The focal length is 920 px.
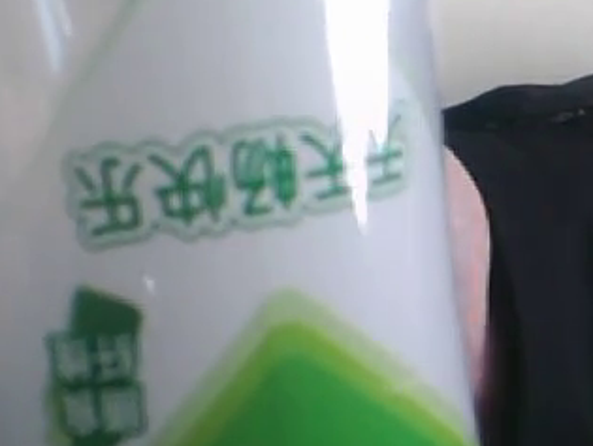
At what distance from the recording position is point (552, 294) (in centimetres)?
16.3

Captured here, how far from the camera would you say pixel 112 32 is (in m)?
0.075

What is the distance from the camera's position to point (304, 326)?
8.0cm

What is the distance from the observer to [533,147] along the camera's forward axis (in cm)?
17.7

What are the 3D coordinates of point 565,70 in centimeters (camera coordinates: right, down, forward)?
(8.6, -4.9, 29.2)

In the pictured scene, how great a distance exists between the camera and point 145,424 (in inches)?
3.12

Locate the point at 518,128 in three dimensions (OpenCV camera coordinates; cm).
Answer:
(4.4, -1.9, 18.3)

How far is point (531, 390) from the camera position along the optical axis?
160 mm

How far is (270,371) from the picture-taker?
0.079 meters

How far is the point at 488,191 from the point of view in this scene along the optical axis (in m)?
0.164

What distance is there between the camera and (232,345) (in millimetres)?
79
